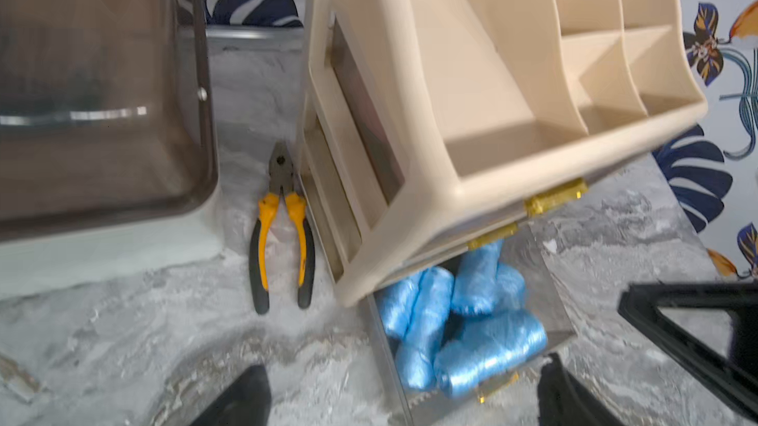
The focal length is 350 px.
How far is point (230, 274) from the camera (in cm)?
32.2
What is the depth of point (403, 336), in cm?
32.1
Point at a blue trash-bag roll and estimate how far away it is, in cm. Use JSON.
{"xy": [495, 344], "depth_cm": 29.9}
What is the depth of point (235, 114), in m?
0.388
